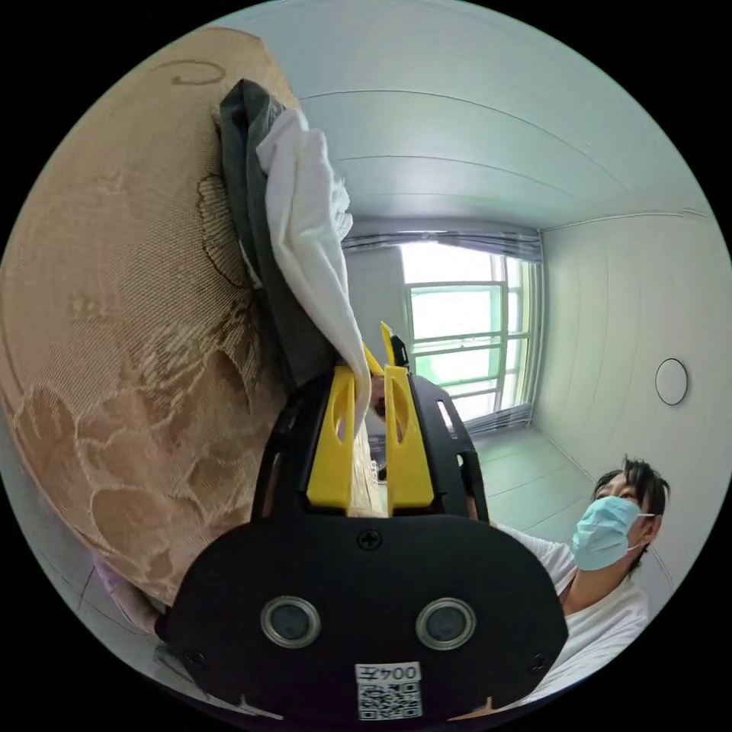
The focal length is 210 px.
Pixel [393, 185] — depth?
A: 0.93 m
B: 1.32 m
B

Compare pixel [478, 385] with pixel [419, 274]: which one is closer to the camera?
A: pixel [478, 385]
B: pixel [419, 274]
B

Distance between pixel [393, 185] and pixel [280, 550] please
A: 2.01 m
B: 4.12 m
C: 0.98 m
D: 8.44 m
A

